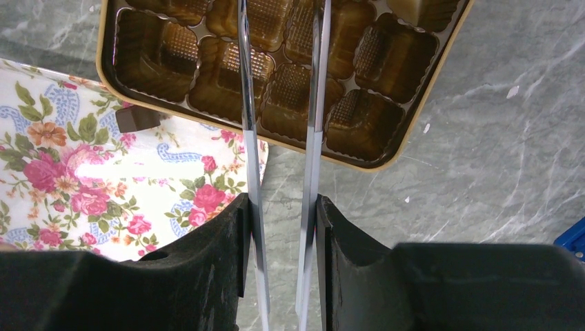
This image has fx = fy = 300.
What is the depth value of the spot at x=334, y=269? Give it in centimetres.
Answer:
8.0
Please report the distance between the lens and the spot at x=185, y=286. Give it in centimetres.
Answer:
5.9
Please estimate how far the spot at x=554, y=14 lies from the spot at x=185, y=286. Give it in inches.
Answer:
12.0
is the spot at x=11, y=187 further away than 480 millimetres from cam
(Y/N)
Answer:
N
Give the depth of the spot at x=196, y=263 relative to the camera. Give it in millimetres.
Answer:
66
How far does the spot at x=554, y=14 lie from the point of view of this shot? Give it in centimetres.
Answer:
22.4
